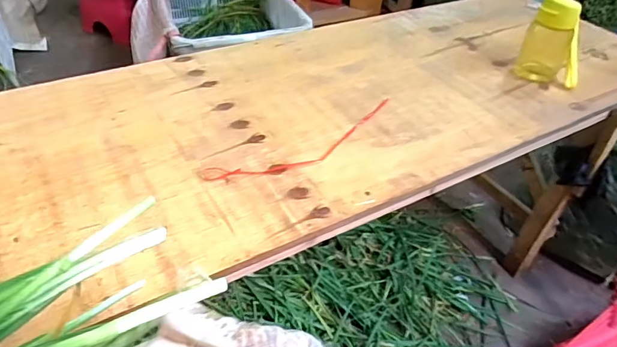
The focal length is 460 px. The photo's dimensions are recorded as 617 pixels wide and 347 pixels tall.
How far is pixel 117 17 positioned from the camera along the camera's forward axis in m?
2.274

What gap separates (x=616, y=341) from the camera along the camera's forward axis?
106.6 centimetres

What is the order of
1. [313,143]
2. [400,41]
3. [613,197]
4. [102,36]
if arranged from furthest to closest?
[102,36]
[613,197]
[400,41]
[313,143]

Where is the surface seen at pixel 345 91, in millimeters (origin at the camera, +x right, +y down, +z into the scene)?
(59, -131, 730)

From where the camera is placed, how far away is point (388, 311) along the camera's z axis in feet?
3.648

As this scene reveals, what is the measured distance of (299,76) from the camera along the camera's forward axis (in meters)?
0.770

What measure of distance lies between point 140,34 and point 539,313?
160.4 centimetres

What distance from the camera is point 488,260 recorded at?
1.343 meters

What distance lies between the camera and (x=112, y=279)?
451 millimetres

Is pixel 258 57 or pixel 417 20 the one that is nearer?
pixel 258 57

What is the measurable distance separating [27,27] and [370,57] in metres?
2.287

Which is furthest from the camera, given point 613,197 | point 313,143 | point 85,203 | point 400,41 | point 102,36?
point 102,36

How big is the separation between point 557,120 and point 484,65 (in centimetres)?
17.6

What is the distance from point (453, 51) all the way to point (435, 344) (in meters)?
0.677

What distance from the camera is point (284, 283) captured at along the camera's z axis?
110.7 centimetres

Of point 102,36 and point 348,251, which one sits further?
point 102,36

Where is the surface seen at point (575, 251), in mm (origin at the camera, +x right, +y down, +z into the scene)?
(729, 212, 1244)

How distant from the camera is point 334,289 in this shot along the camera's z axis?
3.654ft

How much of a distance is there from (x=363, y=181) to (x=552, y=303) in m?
0.973

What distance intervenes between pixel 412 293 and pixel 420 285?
4.4 centimetres

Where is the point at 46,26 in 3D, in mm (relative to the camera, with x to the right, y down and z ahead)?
(-1392, -780, 2422)

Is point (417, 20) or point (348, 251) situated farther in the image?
point (348, 251)

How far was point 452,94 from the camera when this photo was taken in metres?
0.754
